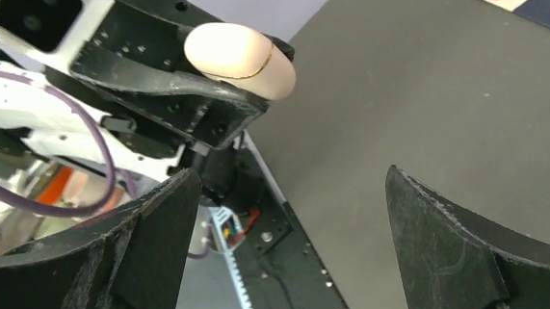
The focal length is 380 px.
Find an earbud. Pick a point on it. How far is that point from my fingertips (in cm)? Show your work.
Where the fingertips would meet: at (292, 176), depth ≈ 14.9 cm
Earbud: at (228, 52), depth ≈ 16.1 cm
Ahead = object depth - fingertip depth = 16.1 - 14.9 = 1.2 cm
Right of the fingertips ≈ -2.8 cm
Down from the fingertips ≈ -5.1 cm
Straight-line distance = √(ahead² + right² + down²) = √(1.2² + (-2.8)² + (-5.1)²) = 5.9 cm
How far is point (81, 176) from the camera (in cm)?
80.7
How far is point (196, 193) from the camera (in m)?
0.144
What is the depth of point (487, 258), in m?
0.071
